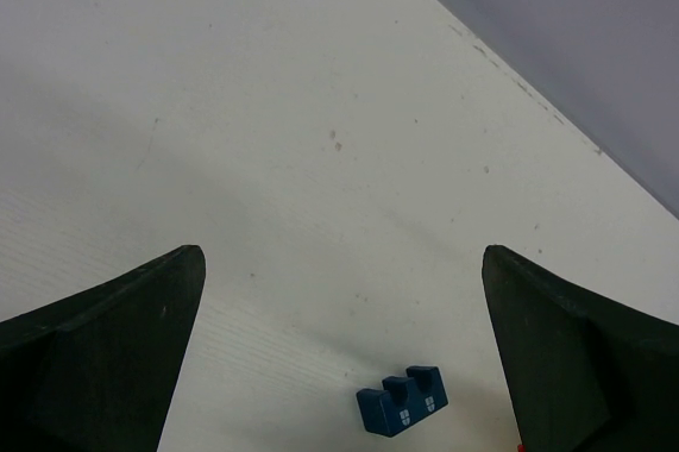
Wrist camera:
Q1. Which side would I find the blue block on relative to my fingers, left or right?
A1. right

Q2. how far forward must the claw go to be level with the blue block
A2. 0.023 m

